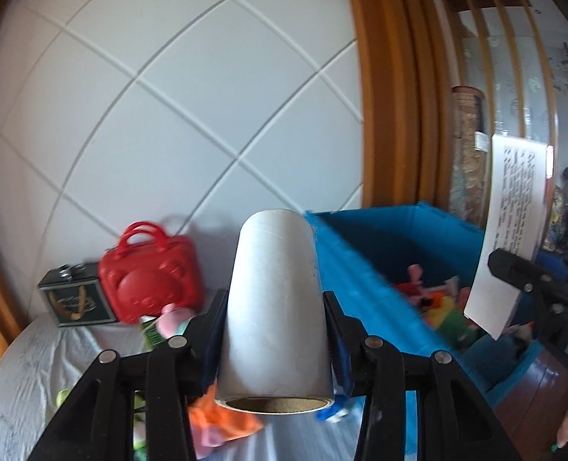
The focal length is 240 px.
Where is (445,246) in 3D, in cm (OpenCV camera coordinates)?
(45.7, 4.2, 57.4)

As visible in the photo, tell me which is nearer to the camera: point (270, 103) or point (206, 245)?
point (270, 103)

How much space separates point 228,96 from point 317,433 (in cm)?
87.5

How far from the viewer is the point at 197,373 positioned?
63 mm

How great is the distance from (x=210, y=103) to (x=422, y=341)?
741 millimetres

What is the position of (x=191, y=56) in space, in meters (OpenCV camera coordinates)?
(-0.270, -0.523, 0.548)

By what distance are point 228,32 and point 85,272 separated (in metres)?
0.870

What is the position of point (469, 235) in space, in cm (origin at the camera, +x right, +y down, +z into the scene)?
(47.7, 1.0, 48.6)

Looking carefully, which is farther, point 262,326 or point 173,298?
point 173,298

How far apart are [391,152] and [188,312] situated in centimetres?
83.5

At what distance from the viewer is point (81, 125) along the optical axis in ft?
1.585

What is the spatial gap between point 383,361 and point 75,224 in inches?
33.91

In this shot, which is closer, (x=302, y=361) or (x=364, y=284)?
(x=302, y=361)

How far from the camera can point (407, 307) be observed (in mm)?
248

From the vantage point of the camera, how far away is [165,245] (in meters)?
0.586

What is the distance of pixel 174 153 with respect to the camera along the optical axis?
636mm

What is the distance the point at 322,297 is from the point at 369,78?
0.820 metres

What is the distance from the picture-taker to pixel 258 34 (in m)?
0.587

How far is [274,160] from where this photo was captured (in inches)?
29.77

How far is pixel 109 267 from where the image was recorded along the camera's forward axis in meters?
0.517

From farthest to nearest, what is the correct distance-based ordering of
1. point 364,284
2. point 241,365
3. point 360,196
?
1. point 360,196
2. point 364,284
3. point 241,365

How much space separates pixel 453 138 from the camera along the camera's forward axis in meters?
0.845

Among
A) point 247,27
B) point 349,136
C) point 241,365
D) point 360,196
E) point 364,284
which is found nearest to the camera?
point 241,365
